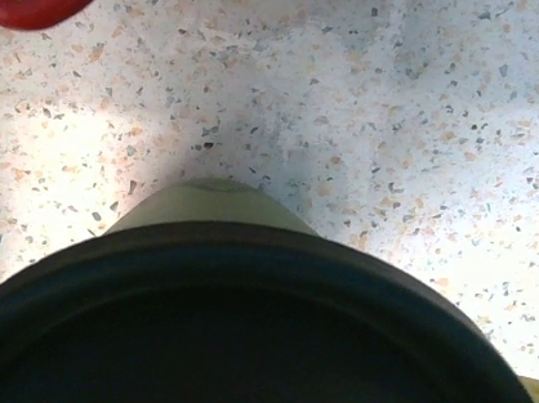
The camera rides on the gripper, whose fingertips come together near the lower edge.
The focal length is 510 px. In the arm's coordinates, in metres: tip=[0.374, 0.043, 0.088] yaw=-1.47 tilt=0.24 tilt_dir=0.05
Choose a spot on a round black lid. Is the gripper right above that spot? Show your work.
Round black lid: pixel (215, 374)
Going straight down, the gripper lands at: (207, 262)
Error right in the picture ≈ 0.000 m
Error up in the picture ≈ 0.027 m (measured parallel to the ground, though from here the point appears below the landing spot)
Picture right, in the arm's axes = (cos(yaw), sin(yaw)) = (cos(-1.47), sin(-1.47)) = (0.101, -0.995)
Picture up, in the arm's axes = (-sin(yaw), cos(yaw)) = (0.995, 0.101)
Move = error right × picture right + error up × picture up = 0.000 × (0.101, -0.995) + 0.027 × (0.995, 0.101) = (0.027, 0.003) m
Goal = tip + move = (0.374, 0.043) + (0.027, 0.003) = (0.401, 0.046) m
Length of the move = √(0.027² + 0.003²) = 0.027 m
Lined up (within 0.02 m)? 0.027 ≥ 0.02, so no
